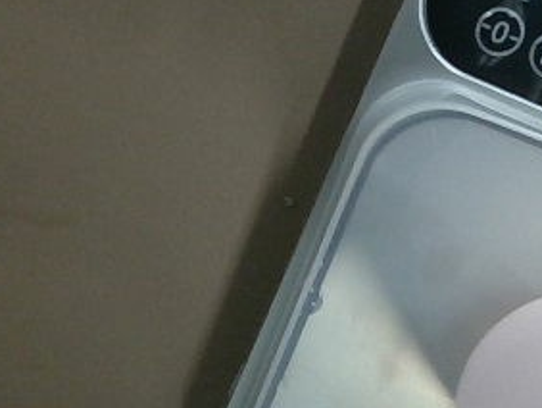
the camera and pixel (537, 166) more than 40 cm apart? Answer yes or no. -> no
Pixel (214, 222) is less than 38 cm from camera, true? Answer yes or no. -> yes
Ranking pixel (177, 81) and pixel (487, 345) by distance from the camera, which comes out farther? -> pixel (177, 81)
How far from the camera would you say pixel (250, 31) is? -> 23.2 cm
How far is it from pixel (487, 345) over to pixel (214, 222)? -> 8.3 cm
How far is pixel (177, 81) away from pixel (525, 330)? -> 10.9 cm
